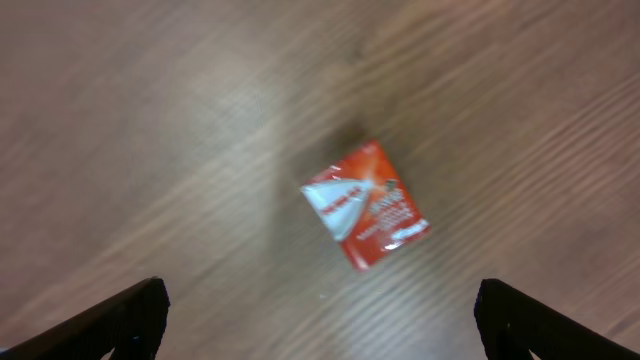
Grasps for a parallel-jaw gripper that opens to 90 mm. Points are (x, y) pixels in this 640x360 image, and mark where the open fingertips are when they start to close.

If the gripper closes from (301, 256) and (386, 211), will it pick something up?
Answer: No

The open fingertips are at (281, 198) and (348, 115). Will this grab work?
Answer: No

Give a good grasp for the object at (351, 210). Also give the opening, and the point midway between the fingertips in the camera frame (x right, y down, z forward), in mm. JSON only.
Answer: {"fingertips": [[316, 230], [404, 174]], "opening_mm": 89, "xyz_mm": [37, 20, 279]}

